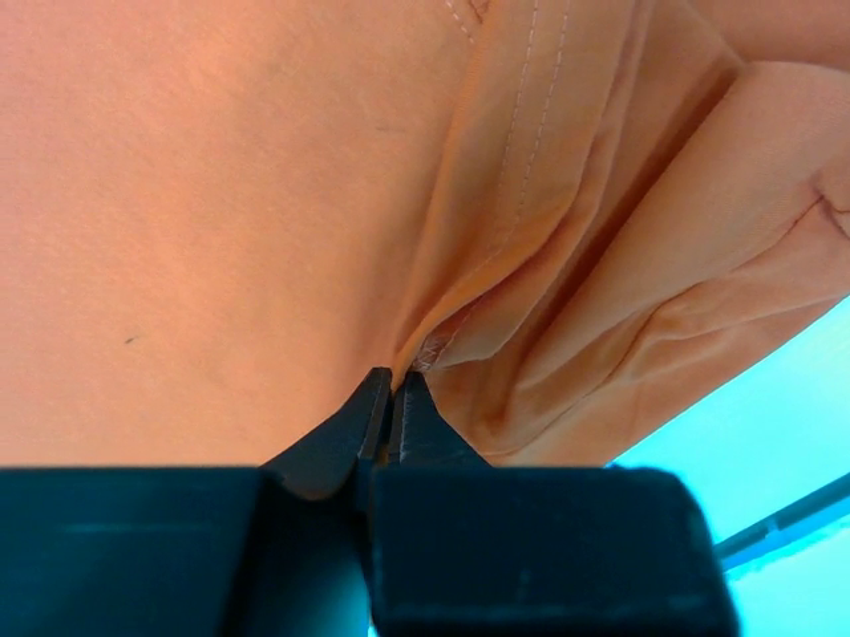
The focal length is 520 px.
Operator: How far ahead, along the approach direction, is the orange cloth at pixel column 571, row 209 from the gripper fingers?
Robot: 30 millimeters.
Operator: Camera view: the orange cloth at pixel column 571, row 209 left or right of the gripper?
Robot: Right.
